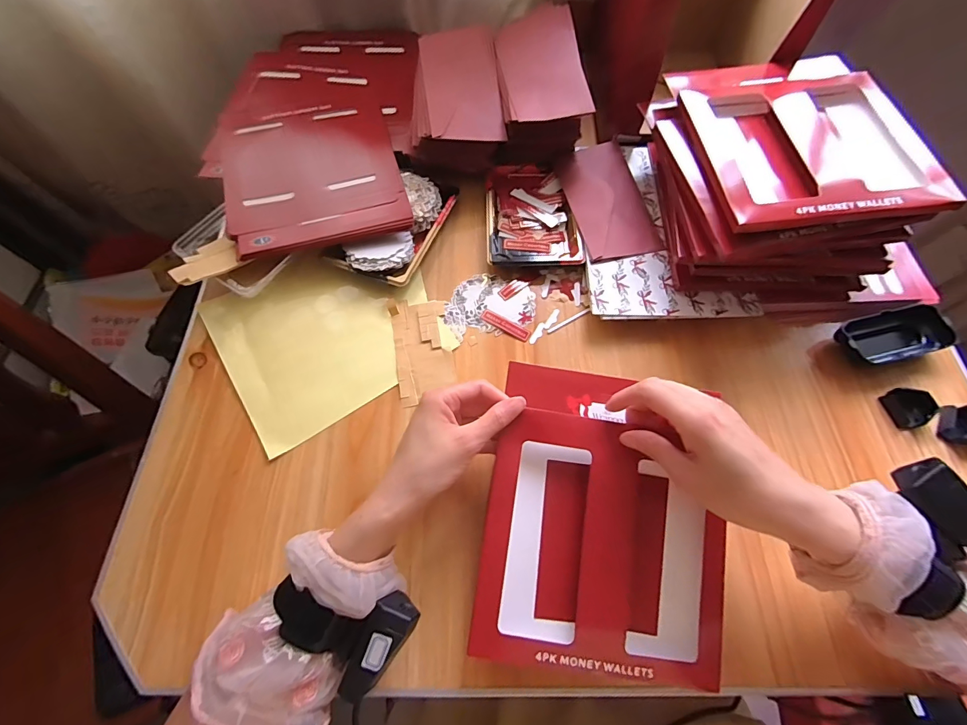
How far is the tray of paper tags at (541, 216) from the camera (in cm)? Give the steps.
Endpoints: (534, 166), (534, 267)
Real size ≈ 12.8 cm
Size in the image = 267 - 166 = 101 px
Focal length ≈ 410 px
Depth = focal length * real size / size in the image = 410 * 12.8 / 101 = 52.0 cm
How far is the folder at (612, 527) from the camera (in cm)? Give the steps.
Endpoints: (633, 380), (592, 672)
Real size ≈ 24.7 cm
Size in the image = sqrt((633 - 592)^2 + (672 - 380)^2) = 295 px
Depth = focal length * real size / size in the image = 410 * 24.7 / 295 = 34.3 cm
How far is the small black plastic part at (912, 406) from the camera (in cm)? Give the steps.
Endpoints: (895, 388), (921, 427)
Real size ≈ 4.7 cm
Size in the image = sqrt((921 - 895)^2 + (427 - 388)^2) = 47 px
Depth = focal length * real size / size in the image = 410 * 4.7 / 47 = 41.0 cm
